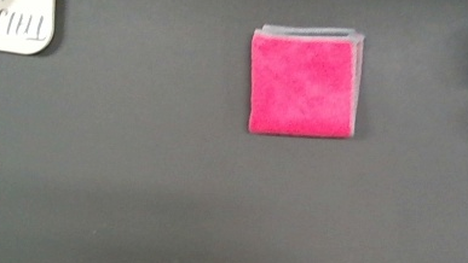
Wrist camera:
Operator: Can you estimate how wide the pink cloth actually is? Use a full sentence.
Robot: The real width of the pink cloth is roughly 12.1 cm.
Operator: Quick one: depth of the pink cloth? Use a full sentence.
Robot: Along the camera's viewing axis, the pink cloth is 52.4 cm out.
